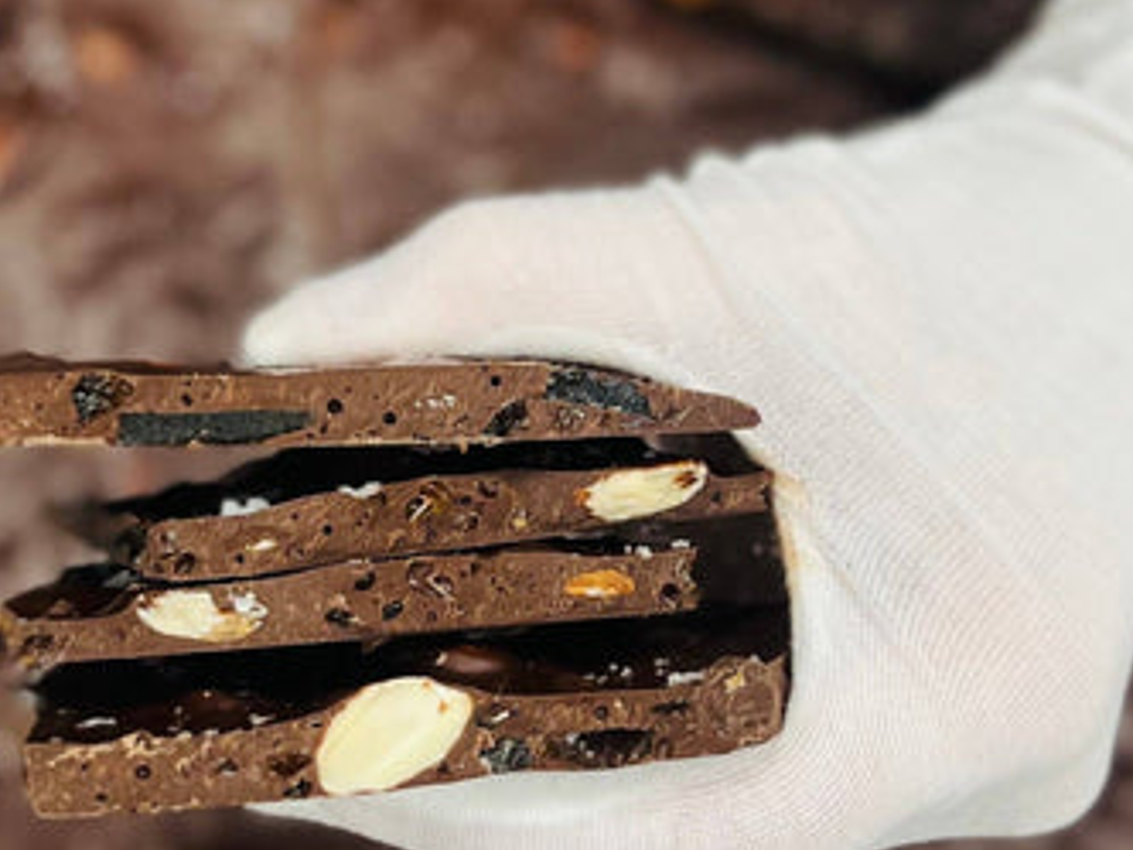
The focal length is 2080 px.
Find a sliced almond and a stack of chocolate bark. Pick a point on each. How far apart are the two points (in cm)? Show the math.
Sliced almond: pixel (390, 735), depth ≈ 27.8 cm
Stack of chocolate bark: pixel (356, 571), depth ≈ 27.6 cm
Gap in the image plane ≈ 2.2 cm
Depth gap = 27.8 − 27.6 = 0.2 cm
Straight-line distance = √(gap in the image plane² + depth gap²) = √(2.2² + 0.2²) = 2.2 cm
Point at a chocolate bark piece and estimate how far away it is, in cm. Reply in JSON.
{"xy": [213, 407], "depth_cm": 26.7}
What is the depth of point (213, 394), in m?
0.27
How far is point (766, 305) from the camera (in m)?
0.33
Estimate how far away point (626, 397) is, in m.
0.28
